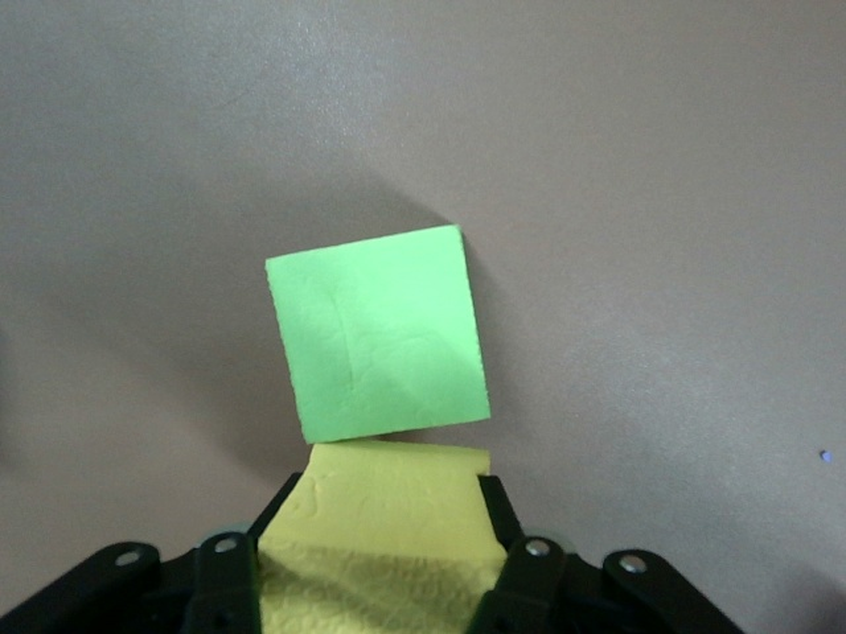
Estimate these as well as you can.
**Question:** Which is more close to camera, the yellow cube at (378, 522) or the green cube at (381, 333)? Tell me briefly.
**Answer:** The yellow cube is nearer.

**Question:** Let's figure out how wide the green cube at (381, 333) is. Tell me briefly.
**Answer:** roughly 5.9 cm

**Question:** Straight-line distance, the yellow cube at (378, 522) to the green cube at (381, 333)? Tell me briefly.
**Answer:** Straight line: 5.4 cm.

